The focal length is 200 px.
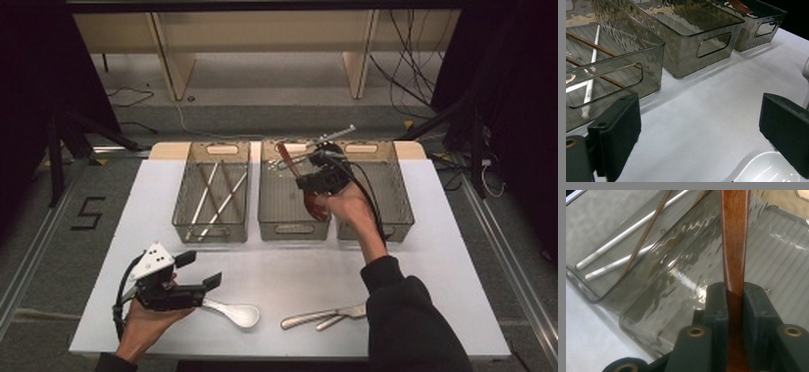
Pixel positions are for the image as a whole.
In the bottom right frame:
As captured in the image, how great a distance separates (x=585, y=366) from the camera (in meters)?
0.258

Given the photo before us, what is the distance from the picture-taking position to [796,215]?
27.8 cm

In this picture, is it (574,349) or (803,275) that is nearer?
(803,275)

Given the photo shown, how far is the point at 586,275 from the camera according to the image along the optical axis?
1.041ft

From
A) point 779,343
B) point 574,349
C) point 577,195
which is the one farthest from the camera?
point 577,195

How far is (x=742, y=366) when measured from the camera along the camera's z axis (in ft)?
0.272

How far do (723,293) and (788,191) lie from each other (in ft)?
0.810

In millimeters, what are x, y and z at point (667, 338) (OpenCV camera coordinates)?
(-22, 68, 245)

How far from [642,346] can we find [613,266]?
0.414 ft

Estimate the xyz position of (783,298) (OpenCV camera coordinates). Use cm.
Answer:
(11.4, 2.1, 23.0)

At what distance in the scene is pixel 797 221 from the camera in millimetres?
274

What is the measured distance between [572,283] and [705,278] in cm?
14.6

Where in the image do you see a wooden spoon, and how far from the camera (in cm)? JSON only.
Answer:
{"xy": [735, 229], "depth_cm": 7.8}

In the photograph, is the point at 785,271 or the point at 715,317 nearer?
the point at 715,317

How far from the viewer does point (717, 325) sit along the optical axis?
0.235 ft

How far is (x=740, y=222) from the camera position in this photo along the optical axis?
7.7cm

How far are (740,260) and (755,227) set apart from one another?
22.7 centimetres

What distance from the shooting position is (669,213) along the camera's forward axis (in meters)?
0.339
